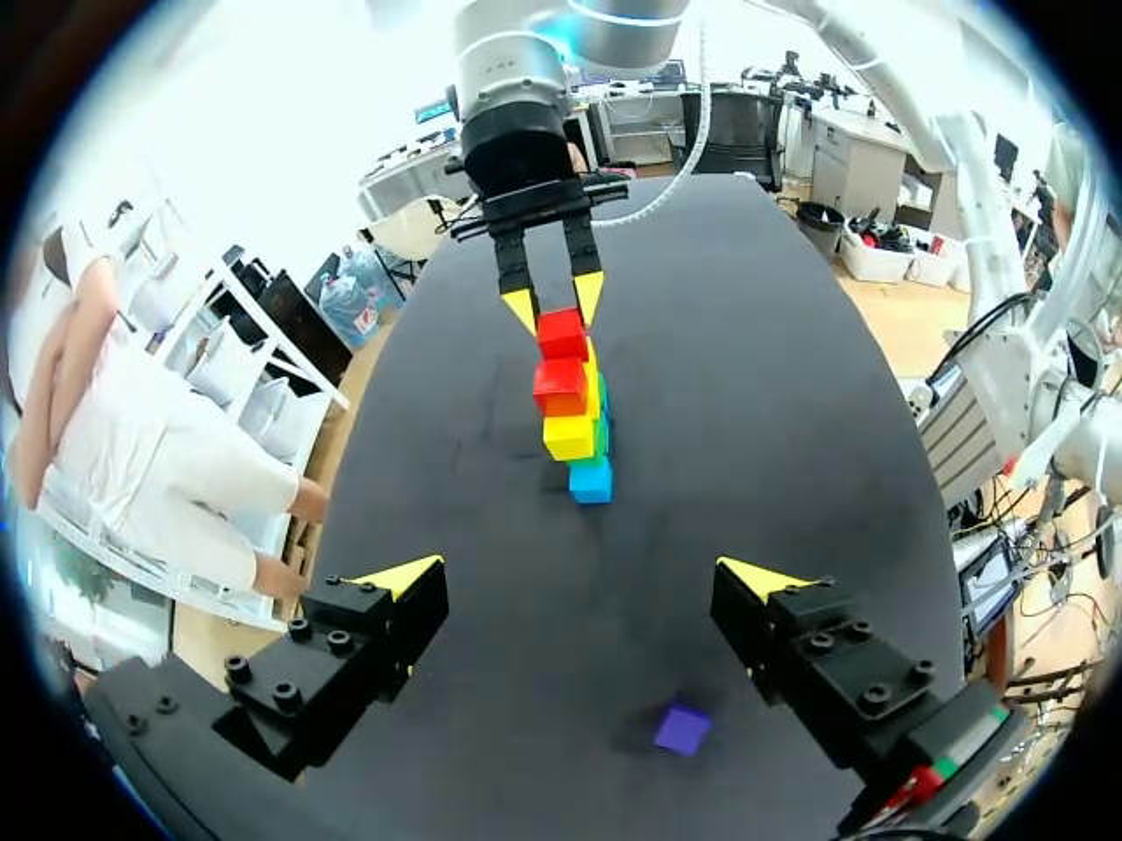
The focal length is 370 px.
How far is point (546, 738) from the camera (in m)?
0.21
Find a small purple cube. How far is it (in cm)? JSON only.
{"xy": [684, 727], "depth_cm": 17.8}
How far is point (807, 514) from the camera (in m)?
0.26
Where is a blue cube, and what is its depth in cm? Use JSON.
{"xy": [589, 477], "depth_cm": 29.3}
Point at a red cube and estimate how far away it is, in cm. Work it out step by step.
Location: (558, 377)
Endpoints: (560, 360), (560, 416)
Span in the image = 416 - 360 = 56 px
Physical span ≈ 3.8 cm
Depth = focal length × physical span / span in the image = 370 × 3.8 / 56 = 25.1 cm
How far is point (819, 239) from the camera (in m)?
1.39
